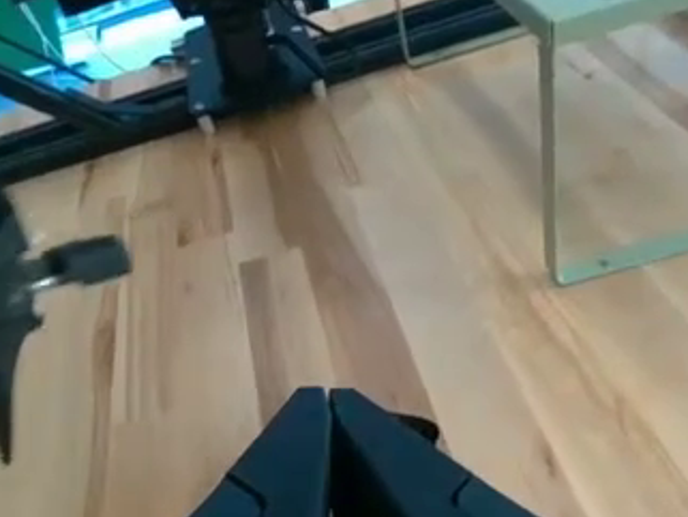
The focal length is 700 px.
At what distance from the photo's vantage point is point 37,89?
0.590 metres

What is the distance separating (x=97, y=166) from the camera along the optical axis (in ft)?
2.051

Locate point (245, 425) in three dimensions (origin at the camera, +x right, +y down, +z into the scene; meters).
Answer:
(-0.053, 0.089, 0.364)

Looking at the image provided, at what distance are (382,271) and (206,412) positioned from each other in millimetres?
140

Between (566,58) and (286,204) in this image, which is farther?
(566,58)

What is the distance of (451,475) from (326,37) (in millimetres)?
653

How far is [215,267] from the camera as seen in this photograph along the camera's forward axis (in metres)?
0.476

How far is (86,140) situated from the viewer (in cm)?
63.2

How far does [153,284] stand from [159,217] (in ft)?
0.267

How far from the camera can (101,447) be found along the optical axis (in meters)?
0.370

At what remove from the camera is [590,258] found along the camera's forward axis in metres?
0.412

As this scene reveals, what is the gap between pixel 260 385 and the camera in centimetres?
38.4

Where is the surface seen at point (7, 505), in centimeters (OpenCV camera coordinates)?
(-18.1, 13.3, 35.0)

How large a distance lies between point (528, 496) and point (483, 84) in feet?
1.234

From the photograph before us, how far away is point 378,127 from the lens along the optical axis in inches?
22.54

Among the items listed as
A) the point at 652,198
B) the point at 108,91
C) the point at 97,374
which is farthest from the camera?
the point at 108,91

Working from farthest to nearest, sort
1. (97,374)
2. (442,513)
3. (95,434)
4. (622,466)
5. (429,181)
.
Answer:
(429,181)
(97,374)
(95,434)
(622,466)
(442,513)

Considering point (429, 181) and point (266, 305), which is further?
point (429, 181)

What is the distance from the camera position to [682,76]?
540 mm

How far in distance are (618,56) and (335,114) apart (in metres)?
0.226

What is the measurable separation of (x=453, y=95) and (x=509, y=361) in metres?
0.287

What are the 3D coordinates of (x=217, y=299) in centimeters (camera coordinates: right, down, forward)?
(-8.3, 2.7, 44.9)

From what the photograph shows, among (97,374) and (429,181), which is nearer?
(97,374)
